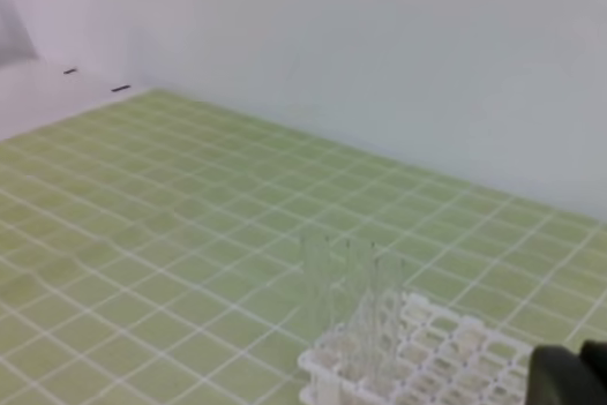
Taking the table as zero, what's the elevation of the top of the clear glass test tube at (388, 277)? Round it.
The top of the clear glass test tube at (388, 277) is 6 centimetres above the table.
